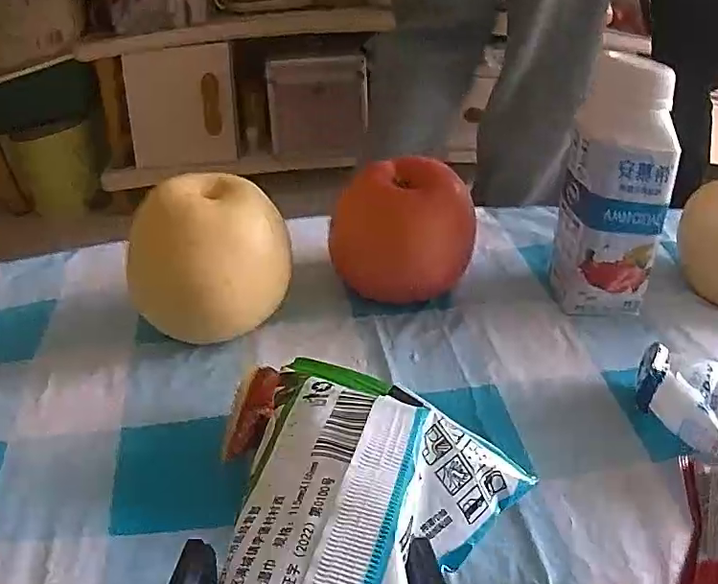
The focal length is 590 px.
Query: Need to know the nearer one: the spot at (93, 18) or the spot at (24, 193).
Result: The spot at (93, 18), by the look of it.
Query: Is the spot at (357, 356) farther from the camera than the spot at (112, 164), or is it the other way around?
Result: Looks like the spot at (112, 164).
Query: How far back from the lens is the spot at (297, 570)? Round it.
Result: The spot at (297, 570) sits about 9 centimeters away.
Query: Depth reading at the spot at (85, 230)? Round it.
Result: Roughly 131 centimeters.
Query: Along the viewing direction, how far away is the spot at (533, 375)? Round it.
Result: It's 26 centimeters away.
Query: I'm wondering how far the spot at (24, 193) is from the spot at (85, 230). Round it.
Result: Approximately 28 centimeters.
